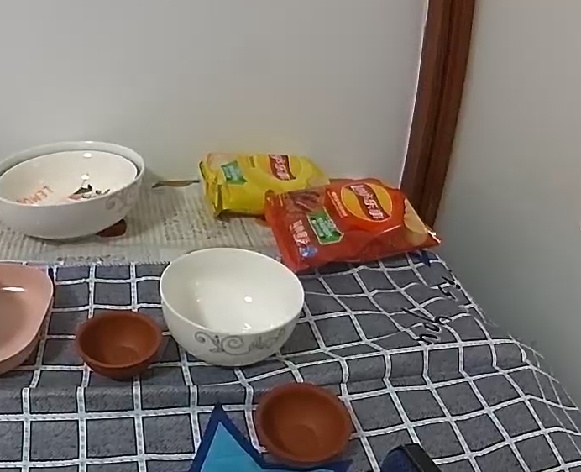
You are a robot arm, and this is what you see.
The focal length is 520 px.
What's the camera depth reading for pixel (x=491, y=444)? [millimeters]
386 mm
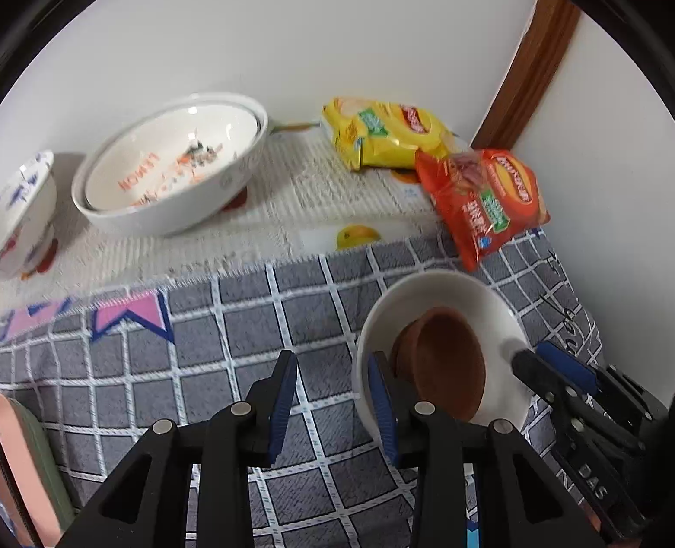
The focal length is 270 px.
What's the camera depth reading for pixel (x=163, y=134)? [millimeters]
224 mm
